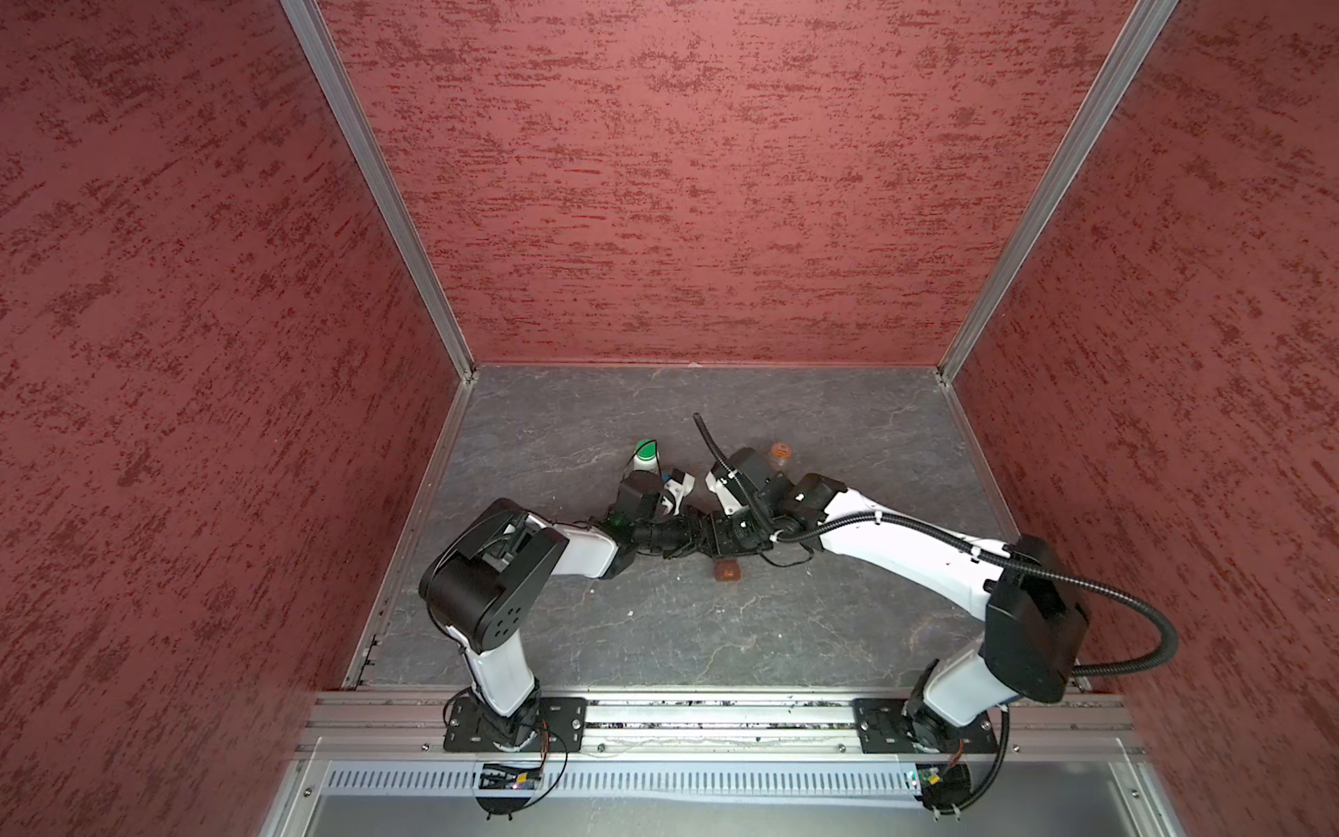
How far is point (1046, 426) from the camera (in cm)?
94.1
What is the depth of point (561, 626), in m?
0.857
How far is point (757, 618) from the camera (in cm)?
86.6
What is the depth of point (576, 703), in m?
0.776
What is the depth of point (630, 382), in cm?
121.6
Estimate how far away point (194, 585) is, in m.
0.583
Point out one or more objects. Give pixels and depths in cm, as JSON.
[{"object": "brown weekly pill organizer", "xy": [728, 570], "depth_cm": 86.5}, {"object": "white slotted cable duct", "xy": [896, 778], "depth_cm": 72.3}, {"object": "aluminium front rail", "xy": [339, 727], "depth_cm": 78.0}]
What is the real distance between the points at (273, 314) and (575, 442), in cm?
56.0
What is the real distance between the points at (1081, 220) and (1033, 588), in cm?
70.4
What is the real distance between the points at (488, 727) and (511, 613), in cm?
33.5
